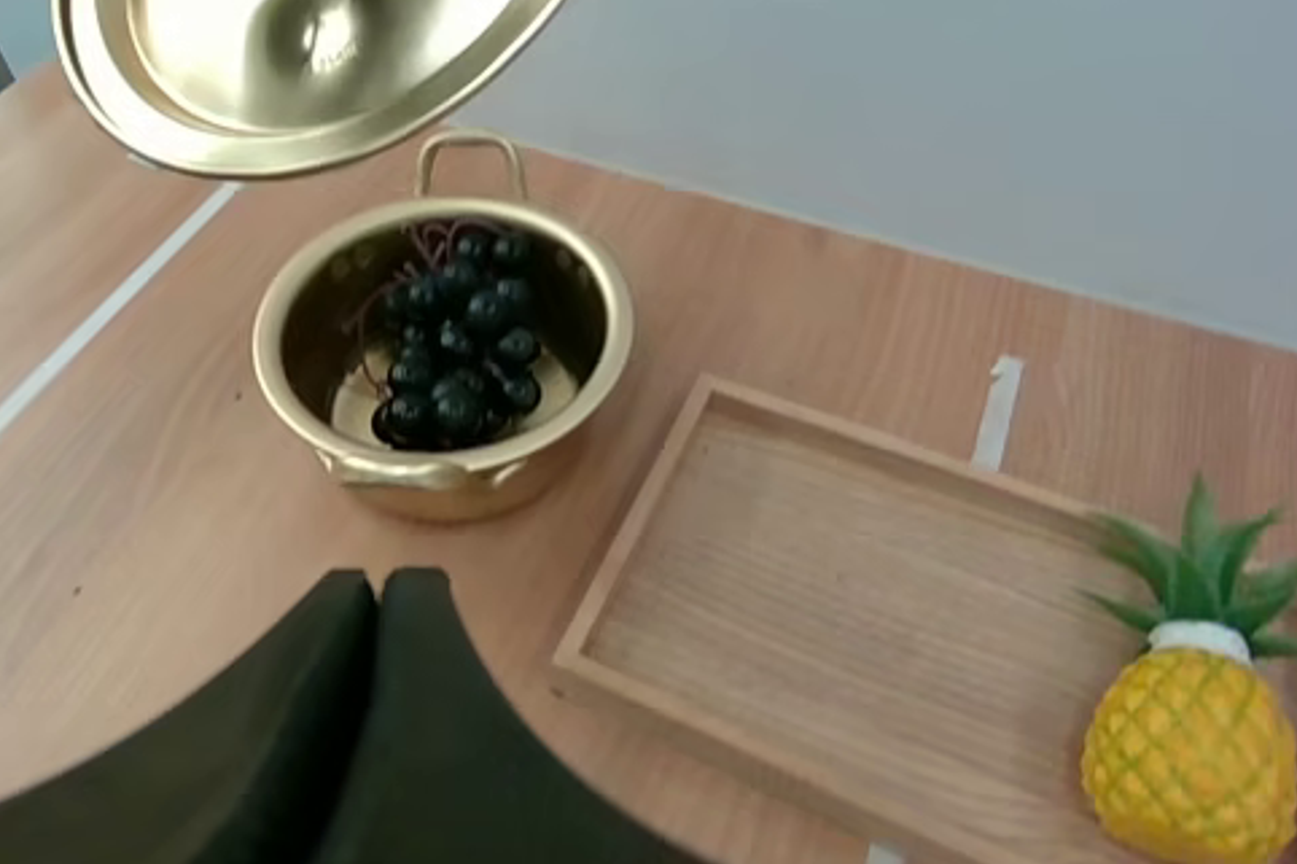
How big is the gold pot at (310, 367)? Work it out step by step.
Real size ≈ 15.7 cm
Edges: (345, 225), (562, 468)
Size in the image = √((562 − 345)² + (468 − 225)²) = 326 px
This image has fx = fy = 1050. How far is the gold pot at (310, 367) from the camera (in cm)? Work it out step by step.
Distance = focal length × real size ÷ size in the image = 1050 × 15.7 ÷ 326 = 50.6 cm
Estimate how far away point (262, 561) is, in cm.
46.1
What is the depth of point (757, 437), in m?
0.477
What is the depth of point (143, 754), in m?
0.070
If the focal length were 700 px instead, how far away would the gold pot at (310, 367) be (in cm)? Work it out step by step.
Distance = focal length × real size ÷ size in the image = 700 × 15.7 ÷ 326 = 33.7 cm
